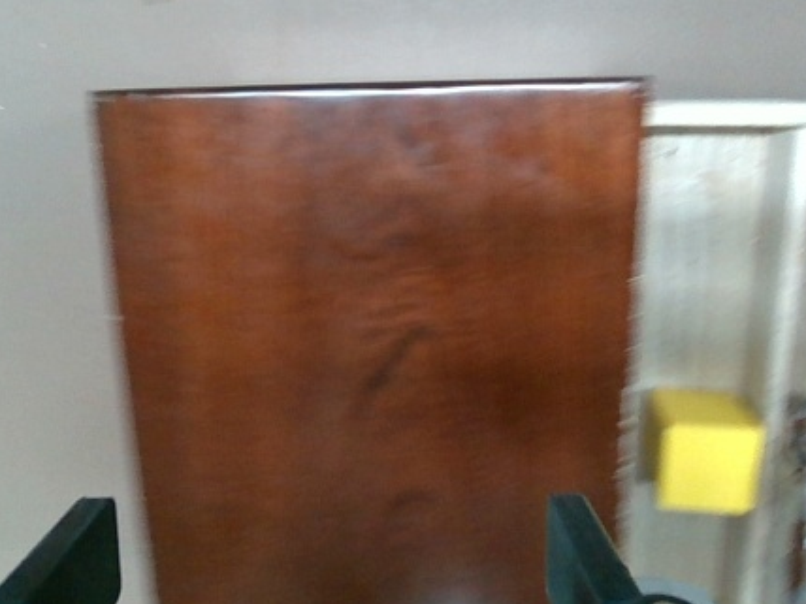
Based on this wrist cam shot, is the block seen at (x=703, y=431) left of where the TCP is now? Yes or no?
No
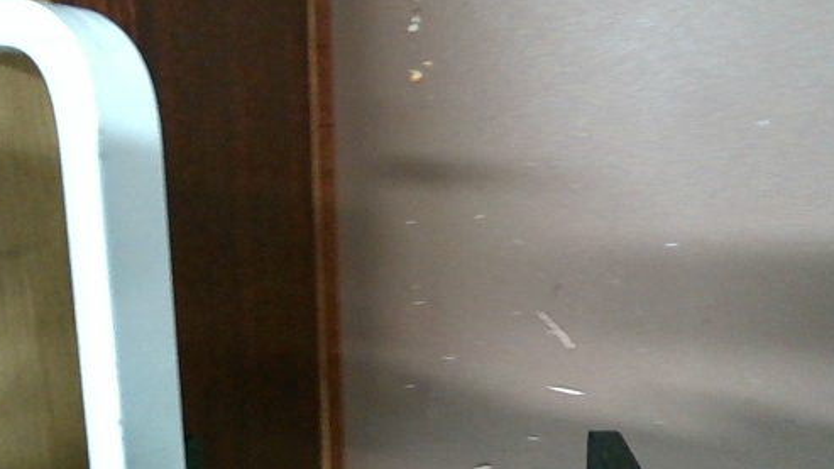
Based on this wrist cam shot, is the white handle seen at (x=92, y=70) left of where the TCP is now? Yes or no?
Yes
